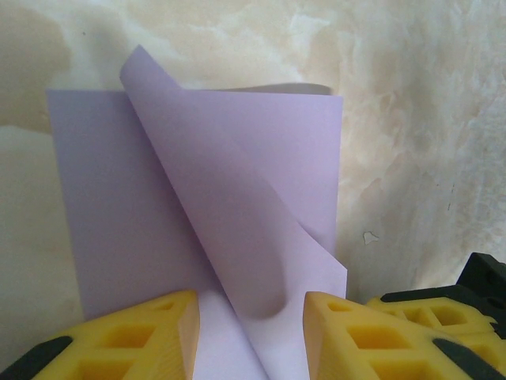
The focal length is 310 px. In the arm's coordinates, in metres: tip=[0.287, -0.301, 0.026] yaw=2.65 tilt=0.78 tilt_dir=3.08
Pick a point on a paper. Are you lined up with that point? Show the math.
Paper: at (227, 172)
Where the gripper would land if lowered straight down: (226, 292)
Error right in the picture ≈ 0.000 m
Error up in the picture ≈ 0.041 m
Picture right, in the arm's axes = (cos(yaw), sin(yaw)) = (cos(2.65), sin(2.65)) = (-0.882, 0.472)
Picture up, in the arm's axes = (-sin(yaw), cos(yaw)) = (-0.472, -0.882)
Move = error right · picture right + error up · picture up = 0.000 · (-0.882, 0.472) + 0.041 · (-0.472, -0.882) = (-0.019, -0.036) m
New position = tip + move = (0.287, -0.301) + (-0.019, -0.036) = (0.268, -0.337) m
Distance to move = √((-0.019)² + (-0.036)²) = 0.041 m
Lined up (within 0.02 m)? 0.041 ≥ 0.02, so no
